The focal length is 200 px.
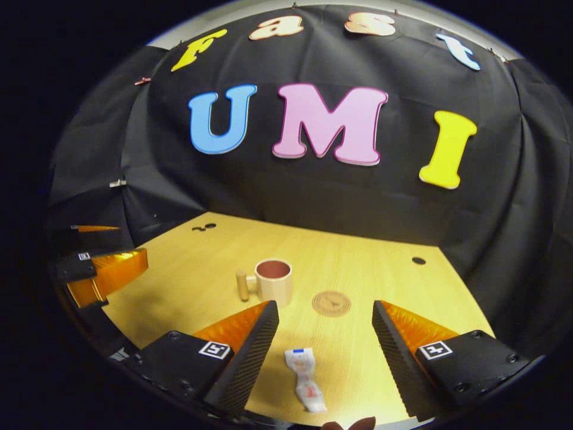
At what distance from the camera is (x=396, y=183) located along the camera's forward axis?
0.567 metres

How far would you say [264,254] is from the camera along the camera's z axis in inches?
23.62

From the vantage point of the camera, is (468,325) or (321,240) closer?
(468,325)

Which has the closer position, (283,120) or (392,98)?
(392,98)

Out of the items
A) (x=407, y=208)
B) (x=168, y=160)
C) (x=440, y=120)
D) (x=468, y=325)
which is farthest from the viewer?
(x=168, y=160)

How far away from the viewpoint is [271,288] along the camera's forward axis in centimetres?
34.3

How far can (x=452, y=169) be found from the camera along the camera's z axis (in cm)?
45.3

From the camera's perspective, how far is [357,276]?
1.547ft

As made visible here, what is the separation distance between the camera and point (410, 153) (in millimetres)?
502

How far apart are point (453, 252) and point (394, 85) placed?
2.522 ft

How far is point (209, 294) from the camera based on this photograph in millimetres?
405

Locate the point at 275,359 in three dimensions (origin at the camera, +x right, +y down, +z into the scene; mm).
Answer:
(-36, 273, 235)

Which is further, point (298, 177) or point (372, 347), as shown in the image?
point (298, 177)

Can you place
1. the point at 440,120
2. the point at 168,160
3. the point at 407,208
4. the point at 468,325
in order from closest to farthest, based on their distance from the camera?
the point at 468,325, the point at 440,120, the point at 407,208, the point at 168,160

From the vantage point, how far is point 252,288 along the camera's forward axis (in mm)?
429

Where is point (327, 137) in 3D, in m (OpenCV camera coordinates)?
(0.123, -0.291, 0.571)

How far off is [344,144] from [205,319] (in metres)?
0.668

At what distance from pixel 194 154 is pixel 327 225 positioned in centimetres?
68.4

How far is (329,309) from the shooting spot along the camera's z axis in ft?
1.172

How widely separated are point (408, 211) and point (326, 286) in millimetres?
437

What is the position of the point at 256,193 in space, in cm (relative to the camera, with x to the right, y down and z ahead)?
(-12.1, -9.6, 76.7)

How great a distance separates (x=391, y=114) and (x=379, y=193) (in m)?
0.317

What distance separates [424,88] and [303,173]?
0.559 m
